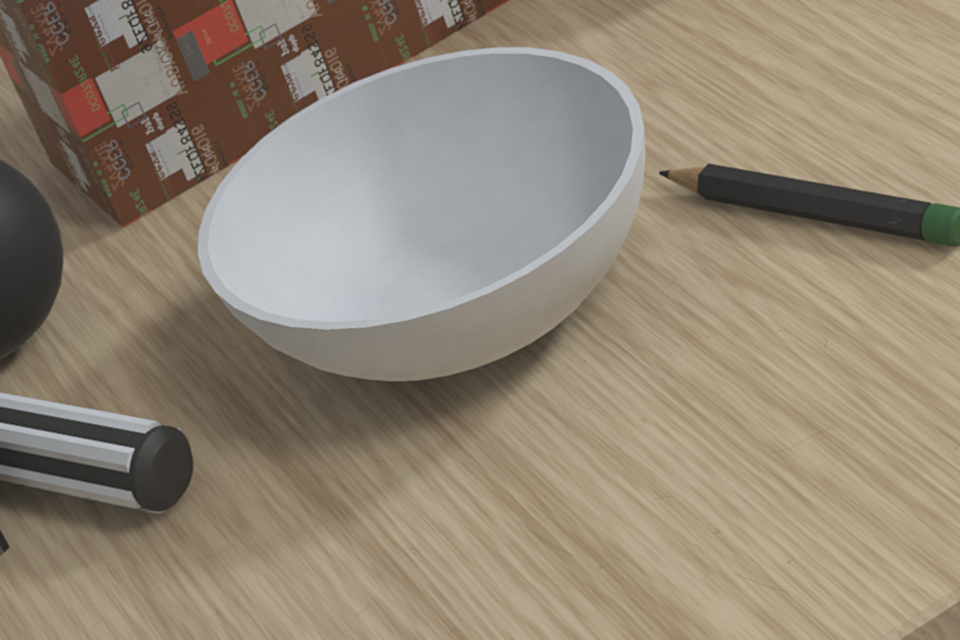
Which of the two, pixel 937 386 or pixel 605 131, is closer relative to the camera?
pixel 937 386

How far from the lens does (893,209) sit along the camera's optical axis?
2.180ft

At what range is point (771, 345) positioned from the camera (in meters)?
0.65

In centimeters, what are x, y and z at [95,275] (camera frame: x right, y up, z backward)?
(-12.1, 1.4, -77.5)

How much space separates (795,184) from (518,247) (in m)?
0.08

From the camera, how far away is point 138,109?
0.78 metres

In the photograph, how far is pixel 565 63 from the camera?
2.319 ft

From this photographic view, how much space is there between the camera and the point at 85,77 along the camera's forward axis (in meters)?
0.76

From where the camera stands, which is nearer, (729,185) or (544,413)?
(544,413)

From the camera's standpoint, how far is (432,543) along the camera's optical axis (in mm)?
627

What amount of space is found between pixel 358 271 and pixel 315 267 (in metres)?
0.01

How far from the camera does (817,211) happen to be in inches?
26.78

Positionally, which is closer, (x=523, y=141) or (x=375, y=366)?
(x=375, y=366)

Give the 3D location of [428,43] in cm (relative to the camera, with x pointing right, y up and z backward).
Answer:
(-1.7, 9.2, -82.5)

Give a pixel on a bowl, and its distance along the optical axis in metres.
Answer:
[430, 213], 0.732 metres

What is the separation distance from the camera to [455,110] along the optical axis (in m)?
0.73

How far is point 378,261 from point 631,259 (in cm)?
7.8

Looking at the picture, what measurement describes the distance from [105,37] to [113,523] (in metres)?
0.17
